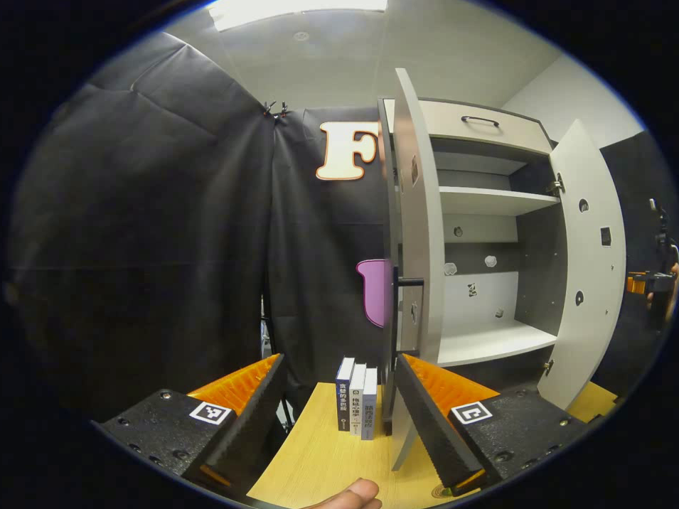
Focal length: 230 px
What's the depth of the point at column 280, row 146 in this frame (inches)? 32.5 inches
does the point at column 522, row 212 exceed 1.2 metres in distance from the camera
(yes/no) no
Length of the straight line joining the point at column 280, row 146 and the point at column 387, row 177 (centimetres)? 60.4 centimetres
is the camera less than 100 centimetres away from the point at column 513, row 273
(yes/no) yes
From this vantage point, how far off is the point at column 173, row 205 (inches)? 15.3 inches
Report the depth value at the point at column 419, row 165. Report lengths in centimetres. 21.7 centimetres
